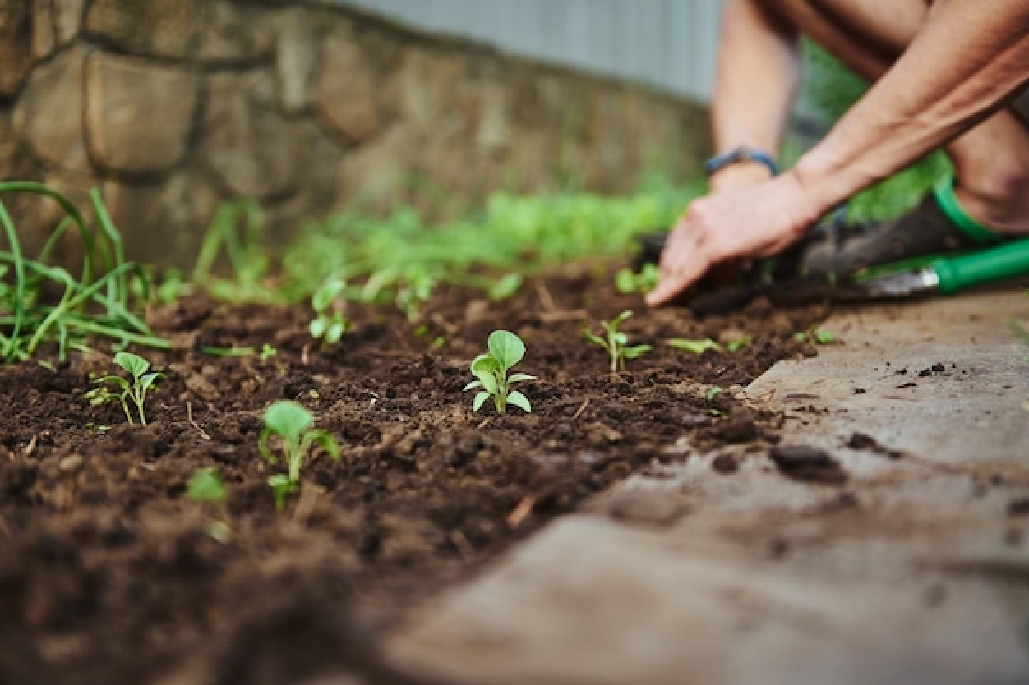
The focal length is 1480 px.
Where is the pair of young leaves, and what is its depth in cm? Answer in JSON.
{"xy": [498, 373], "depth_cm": 93.2}
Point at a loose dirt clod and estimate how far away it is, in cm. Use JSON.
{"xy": [807, 464], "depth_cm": 78.9}
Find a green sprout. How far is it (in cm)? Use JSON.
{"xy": [291, 445], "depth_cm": 79.5}
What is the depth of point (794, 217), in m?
1.145
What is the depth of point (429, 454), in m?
0.835
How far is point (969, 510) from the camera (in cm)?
73.2
